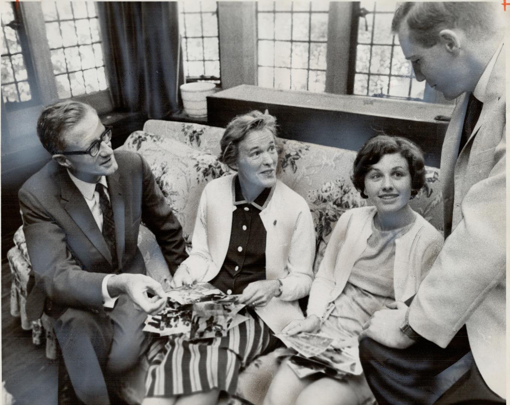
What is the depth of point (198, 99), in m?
1.754
